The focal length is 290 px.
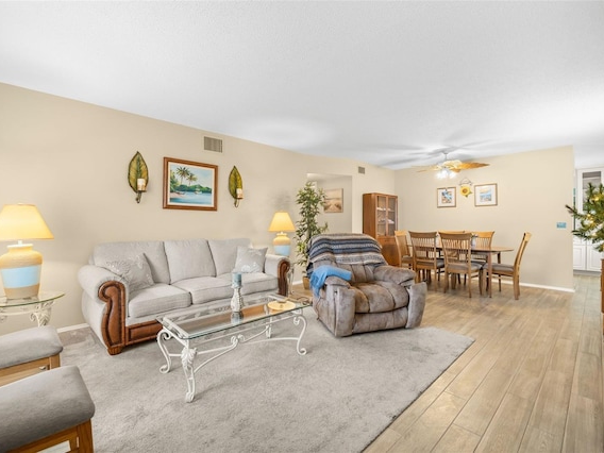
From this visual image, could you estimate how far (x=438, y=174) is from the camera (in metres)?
5.05

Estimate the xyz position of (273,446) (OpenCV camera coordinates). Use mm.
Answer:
(-150, 1146, 1514)

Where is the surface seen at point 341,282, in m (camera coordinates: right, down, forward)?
(0.40, 0.57, 2.97)

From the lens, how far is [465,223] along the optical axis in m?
6.29

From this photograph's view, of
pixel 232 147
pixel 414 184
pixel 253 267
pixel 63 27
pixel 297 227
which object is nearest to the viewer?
pixel 63 27

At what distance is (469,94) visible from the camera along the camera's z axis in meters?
3.07

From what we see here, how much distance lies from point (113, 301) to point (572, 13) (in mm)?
3979

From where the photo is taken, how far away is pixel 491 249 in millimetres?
4656

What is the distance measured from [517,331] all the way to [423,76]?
279cm

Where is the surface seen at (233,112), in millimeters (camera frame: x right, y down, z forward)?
(-832, -1376, 3479)

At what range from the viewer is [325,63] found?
2476 mm

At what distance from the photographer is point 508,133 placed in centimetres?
437

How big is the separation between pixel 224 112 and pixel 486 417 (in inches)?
144

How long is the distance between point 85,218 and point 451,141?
5256mm

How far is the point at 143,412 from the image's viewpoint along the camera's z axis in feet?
5.79

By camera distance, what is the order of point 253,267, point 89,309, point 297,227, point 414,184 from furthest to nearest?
point 414,184, point 297,227, point 253,267, point 89,309

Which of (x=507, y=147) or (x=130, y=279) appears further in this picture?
(x=507, y=147)

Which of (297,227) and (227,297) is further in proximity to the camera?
(297,227)

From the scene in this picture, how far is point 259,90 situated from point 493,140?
393 centimetres

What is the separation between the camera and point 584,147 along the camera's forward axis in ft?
16.9

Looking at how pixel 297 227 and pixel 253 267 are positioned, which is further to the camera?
pixel 297 227

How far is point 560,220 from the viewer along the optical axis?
5.19m

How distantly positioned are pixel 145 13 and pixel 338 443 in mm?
2808
